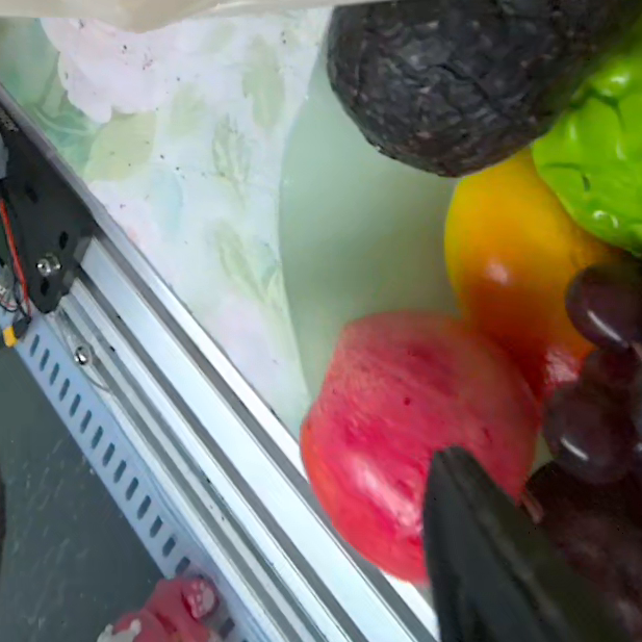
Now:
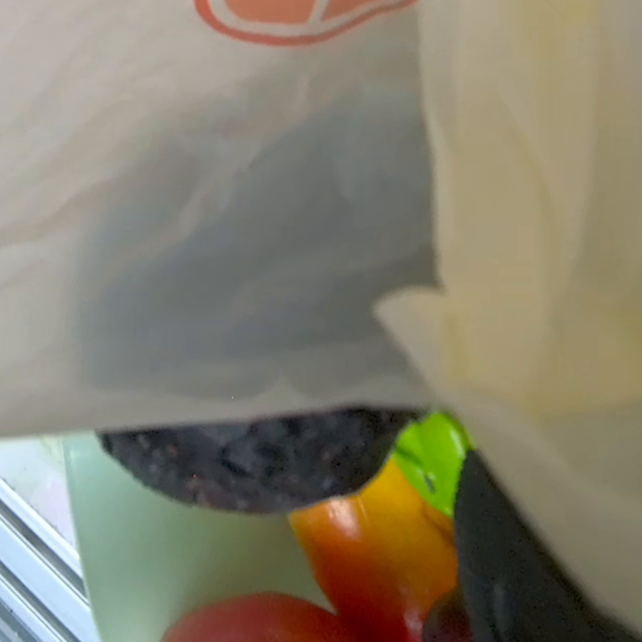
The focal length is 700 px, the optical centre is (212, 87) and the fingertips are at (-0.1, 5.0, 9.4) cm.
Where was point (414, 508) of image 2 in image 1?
[554, 230]
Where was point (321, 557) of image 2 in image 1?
[475, 288]
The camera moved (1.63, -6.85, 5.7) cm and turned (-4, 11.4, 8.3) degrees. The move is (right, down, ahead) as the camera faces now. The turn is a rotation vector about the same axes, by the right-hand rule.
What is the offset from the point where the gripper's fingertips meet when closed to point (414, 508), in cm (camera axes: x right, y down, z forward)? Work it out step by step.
Same point in image 1: (554, 230)
Lens distortion: small
Without the rotation = (554, 230) rotated by (4, -11.4, -8.3) degrees = (405, 134)
Shift in y = 134 - 508 = -374 px
Pixels from centre = 134 - 87 = 47 px
Depth = (focal length * move down - pixels from centre * move ahead) / shift = (700 * (-6.85) - 47 * 5.7) / (-374) = (-4795 - 267.9) / (-374) = -5062.9 / (-374) = 13.5 cm
Right of the camera: about 3.9 cm
Down from the camera: about 7.5 cm
From the fingertips = (right, down, depth) - fingertips = (3.9, 7.5, 13.5) - (-0.1, 5.0, 9.4) = (4.0, 2.5, 4.1) cm
If I closed now, would that point be between the fingertips? no
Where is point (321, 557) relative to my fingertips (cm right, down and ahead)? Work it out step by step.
Same point in image 1: (475, 288)
Lens distortion: small
Without the rotation = (475, 288) rotated by (4, -11.4, -8.3) degrees = (343, 199)
Shift in y = 199 - 557 = -358 px
Pixels from centre = 199 - 87 = 112 px
Depth = (focal length * move down - pixels from centre * move ahead) / shift = (700 * (-6.85) - 112 * 5.7) / (-358) = (-4795 - 638.4) / (-358) = -5433.4 / (-358) = 15.2 cm
Right of the camera: about 2.4 cm
Down from the camera: about 9.5 cm
From the fingertips = (right, down, depth) - fingertips = (2.4, 9.5, 15.2) - (-0.1, 5.0, 9.4) = (2.5, 4.5, 5.8) cm
If I closed now, would that point be between the fingertips? no
